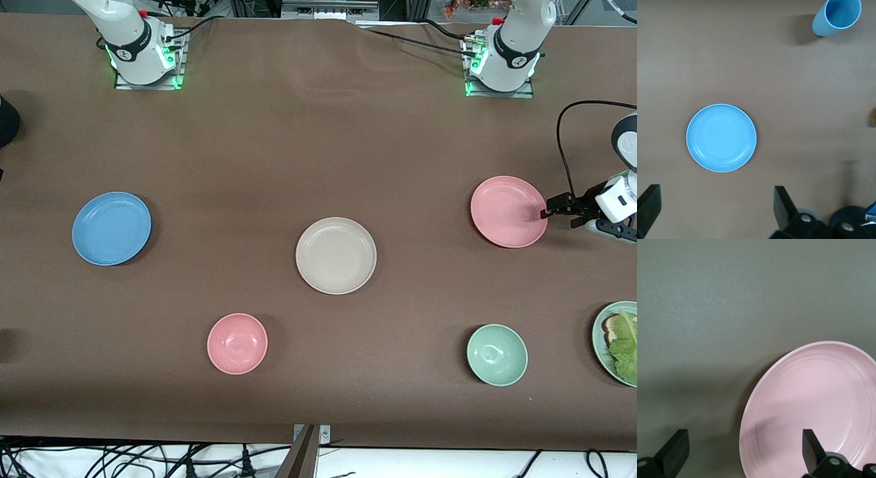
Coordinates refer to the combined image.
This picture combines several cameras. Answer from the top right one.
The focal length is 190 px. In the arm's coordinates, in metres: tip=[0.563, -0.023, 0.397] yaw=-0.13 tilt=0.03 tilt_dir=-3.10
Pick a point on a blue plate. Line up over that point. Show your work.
Blue plate: pixel (721, 138)
Where the gripper would land: (731, 124)
Error right in the image ≈ -0.030 m
Error up in the image ≈ -0.041 m
Image right, in the arm's axes = (cos(yaw), sin(yaw)) = (cos(-0.13), sin(-0.13)) = (0.992, -0.130)
Image up, in the arm's axes = (-sin(yaw), cos(yaw)) = (0.130, 0.992)
Move = error right × image right + error up × image up = -0.030 × (0.992, -0.130) + (-0.041) × (0.130, 0.992) = (-0.035, -0.037) m
Target = tip + move = (0.563, -0.023) + (-0.035, -0.037) = (0.528, -0.060) m
Length of the move = √((-0.035)² + (-0.037)²) = 0.051 m
Already lined up (within 0.02 m)? 0.051 ≥ 0.02, so no
